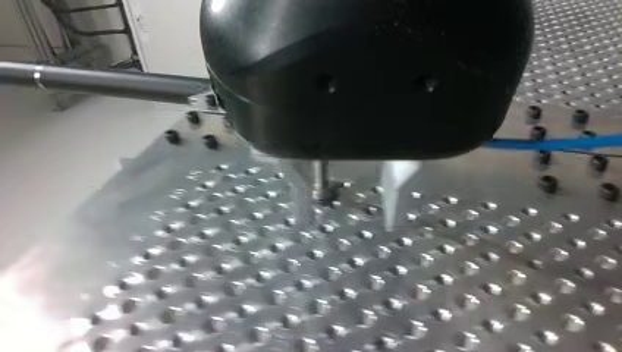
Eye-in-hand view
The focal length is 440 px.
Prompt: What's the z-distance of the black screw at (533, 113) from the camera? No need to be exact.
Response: I'd say 32 cm.

